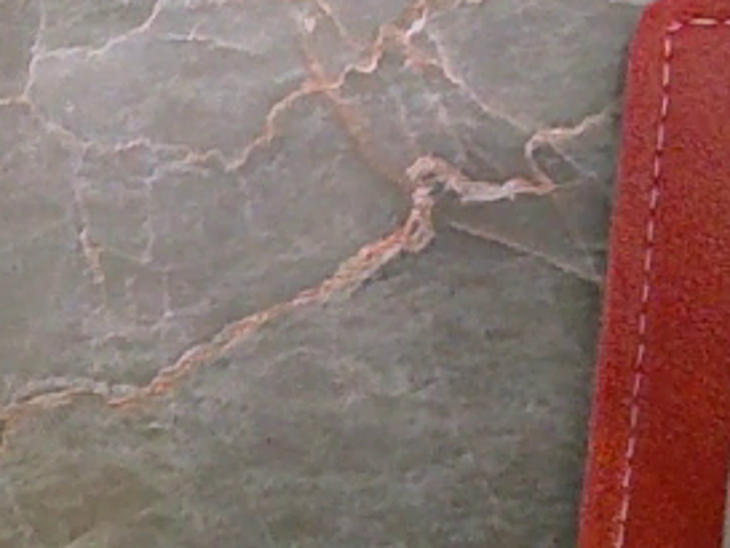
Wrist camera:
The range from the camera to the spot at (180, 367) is 0.114m.
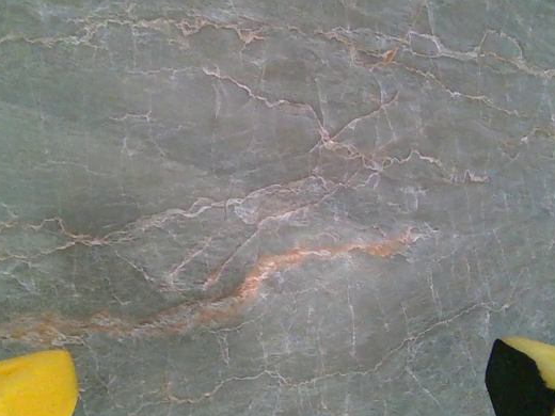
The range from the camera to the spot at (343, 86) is 0.183m.
